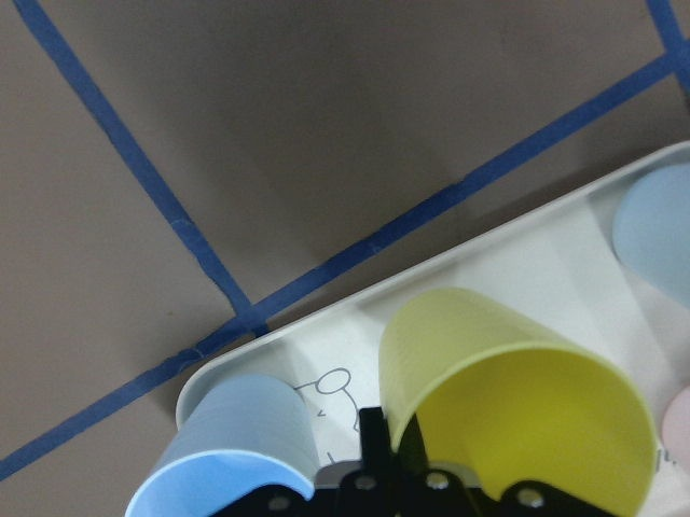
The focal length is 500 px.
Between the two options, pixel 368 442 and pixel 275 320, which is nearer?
pixel 368 442

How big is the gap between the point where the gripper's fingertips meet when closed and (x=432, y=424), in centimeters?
4.3

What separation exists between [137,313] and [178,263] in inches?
1.30

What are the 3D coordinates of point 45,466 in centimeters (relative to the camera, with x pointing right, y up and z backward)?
(-15.8, -10.8, -26.0)

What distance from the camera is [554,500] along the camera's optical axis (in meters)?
0.104

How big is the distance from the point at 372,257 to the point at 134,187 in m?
0.116

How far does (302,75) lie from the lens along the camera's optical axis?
0.736 ft

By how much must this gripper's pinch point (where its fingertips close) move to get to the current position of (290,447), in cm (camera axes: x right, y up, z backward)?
(-3.4, -1.4, -3.0)

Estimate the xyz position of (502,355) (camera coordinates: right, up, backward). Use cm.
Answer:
(6.4, -3.9, -20.6)

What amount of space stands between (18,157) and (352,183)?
15.0cm

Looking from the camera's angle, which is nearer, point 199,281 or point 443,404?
point 443,404

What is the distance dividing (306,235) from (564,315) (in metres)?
0.139

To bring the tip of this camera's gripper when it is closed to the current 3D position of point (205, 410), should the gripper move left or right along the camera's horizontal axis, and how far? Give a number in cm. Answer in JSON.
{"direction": "left", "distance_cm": 7.4}

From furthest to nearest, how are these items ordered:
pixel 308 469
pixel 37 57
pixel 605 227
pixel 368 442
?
pixel 605 227
pixel 37 57
pixel 308 469
pixel 368 442

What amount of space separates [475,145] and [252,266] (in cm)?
12.2

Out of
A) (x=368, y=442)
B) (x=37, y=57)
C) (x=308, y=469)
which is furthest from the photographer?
(x=37, y=57)

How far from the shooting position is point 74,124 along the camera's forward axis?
8.72 inches

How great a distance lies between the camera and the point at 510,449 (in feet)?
0.616

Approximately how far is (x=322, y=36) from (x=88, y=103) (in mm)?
107

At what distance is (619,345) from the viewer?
0.265 meters

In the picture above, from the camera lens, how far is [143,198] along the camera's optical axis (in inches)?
9.12

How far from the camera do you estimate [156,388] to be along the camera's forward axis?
0.835 ft

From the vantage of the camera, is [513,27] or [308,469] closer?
[308,469]

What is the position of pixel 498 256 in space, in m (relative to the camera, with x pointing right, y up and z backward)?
(0.075, 0.002, -0.249)

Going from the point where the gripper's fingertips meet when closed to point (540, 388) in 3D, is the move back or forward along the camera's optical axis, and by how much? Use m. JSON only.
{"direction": "forward", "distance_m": 0.027}

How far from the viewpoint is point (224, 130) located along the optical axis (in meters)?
0.227

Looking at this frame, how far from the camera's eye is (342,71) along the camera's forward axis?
225mm
